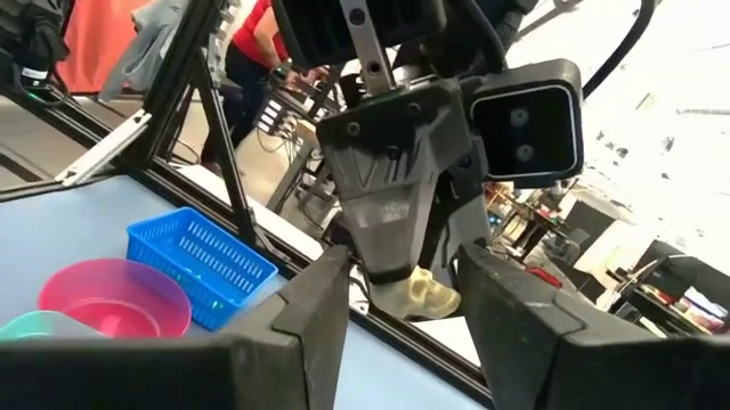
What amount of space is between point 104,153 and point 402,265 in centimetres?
57.1

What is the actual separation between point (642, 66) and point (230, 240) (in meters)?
5.01

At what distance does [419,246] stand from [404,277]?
12 millimetres

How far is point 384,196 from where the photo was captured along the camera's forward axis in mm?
127

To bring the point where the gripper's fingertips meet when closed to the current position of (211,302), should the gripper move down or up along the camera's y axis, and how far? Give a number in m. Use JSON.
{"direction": "down", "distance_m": 0.090}

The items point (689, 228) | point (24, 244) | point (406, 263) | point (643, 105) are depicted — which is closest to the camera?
point (406, 263)

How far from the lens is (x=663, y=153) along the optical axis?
3994 millimetres

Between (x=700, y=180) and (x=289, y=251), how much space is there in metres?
4.79

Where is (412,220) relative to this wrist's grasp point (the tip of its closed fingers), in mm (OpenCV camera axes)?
(5, -13, 6)

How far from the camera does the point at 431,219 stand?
0.508 feet

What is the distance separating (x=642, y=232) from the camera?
12.939ft

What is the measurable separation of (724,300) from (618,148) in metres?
2.00

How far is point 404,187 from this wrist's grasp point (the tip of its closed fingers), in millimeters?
30

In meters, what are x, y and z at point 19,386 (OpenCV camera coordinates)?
(-0.034, 0.018, 0.036)

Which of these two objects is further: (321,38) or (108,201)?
(108,201)

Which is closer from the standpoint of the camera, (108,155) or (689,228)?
(108,155)

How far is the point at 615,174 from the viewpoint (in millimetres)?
4229

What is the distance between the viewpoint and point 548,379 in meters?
0.06

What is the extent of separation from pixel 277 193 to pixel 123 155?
1.44 metres

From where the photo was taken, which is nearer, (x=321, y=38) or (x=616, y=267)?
(x=321, y=38)

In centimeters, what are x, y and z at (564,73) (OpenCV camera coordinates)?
(8.7, -5.6, 15.9)

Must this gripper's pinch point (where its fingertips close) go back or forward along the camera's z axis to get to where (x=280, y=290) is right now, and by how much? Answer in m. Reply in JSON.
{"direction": "back", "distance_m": 0.035}

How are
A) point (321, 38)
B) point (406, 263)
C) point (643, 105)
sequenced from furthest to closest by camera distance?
point (643, 105) → point (321, 38) → point (406, 263)

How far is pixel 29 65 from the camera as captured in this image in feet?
1.96

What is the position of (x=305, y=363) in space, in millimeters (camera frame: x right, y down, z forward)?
(-10, 27, 61)

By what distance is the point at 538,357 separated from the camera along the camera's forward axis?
65mm

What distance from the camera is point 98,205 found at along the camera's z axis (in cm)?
49.9
